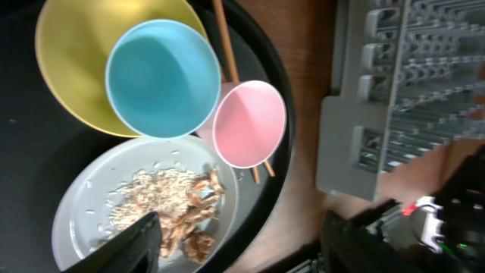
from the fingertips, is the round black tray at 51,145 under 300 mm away yes
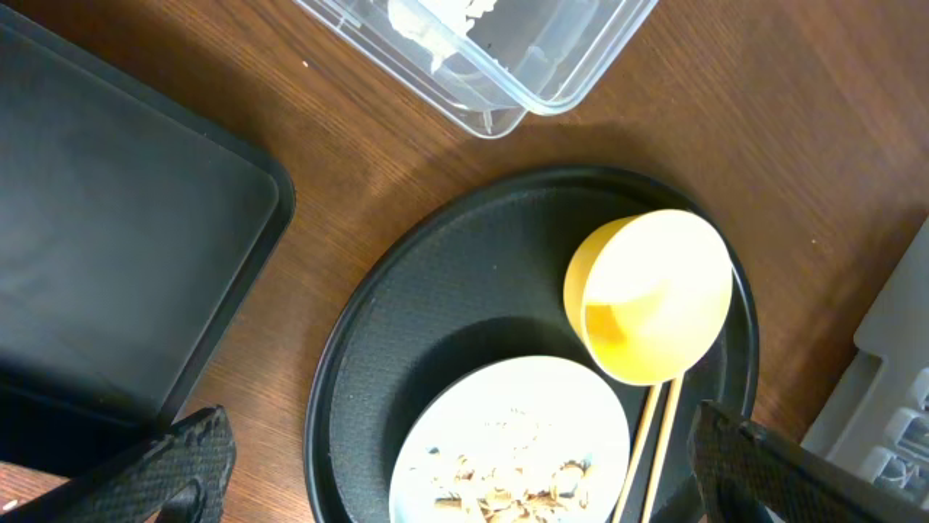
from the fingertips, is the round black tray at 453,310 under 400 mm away yes
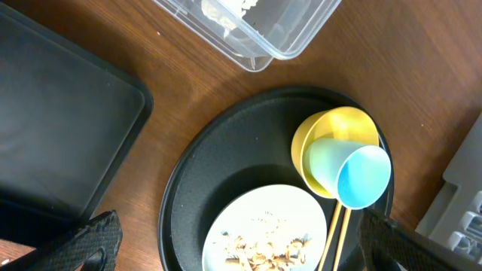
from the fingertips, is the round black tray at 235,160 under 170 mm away no
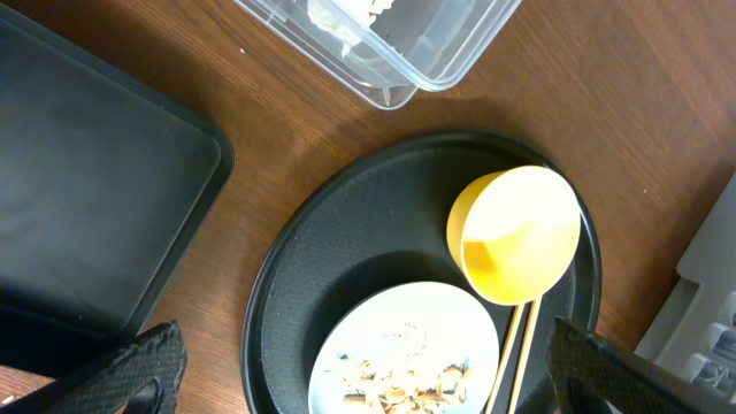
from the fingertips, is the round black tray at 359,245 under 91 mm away no
